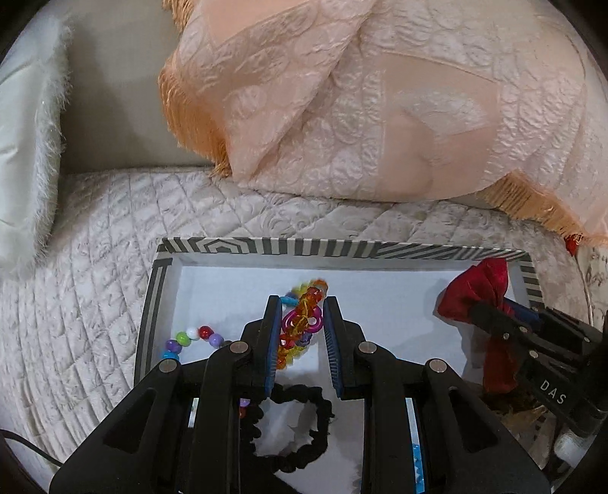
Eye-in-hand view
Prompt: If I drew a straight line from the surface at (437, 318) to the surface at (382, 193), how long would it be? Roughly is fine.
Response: ~117mm

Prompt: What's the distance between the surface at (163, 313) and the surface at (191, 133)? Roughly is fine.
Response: Approximately 140mm.

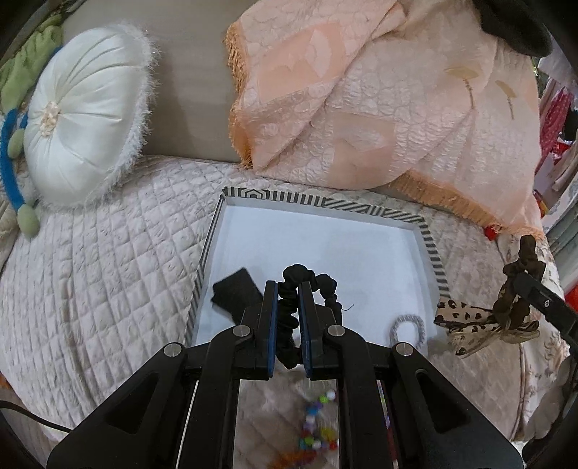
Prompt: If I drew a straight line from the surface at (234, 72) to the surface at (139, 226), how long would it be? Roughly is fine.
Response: ~288mm

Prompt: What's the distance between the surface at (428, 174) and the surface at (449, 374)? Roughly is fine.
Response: Approximately 328mm.

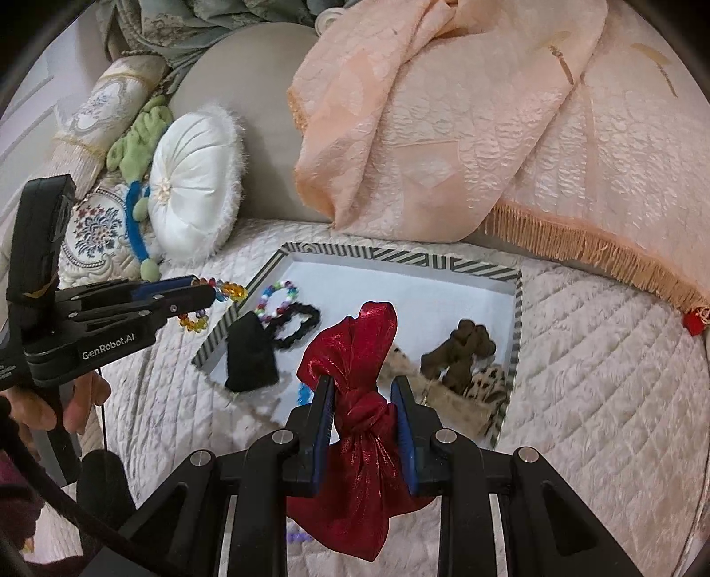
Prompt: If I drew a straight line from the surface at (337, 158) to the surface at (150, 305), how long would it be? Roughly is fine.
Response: ~315mm

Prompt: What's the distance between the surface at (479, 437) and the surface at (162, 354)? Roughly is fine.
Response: Approximately 460mm.

